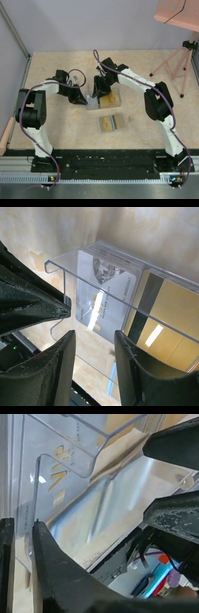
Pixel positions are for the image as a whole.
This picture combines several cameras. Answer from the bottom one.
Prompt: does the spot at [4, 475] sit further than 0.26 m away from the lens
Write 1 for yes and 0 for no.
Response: 0

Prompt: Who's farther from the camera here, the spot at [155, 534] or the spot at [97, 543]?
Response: spot at [155, 534]

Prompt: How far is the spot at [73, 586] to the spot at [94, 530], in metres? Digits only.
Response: 0.270

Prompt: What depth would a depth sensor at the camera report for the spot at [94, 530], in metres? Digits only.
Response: 0.352

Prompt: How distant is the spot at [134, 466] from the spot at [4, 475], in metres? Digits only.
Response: 0.207

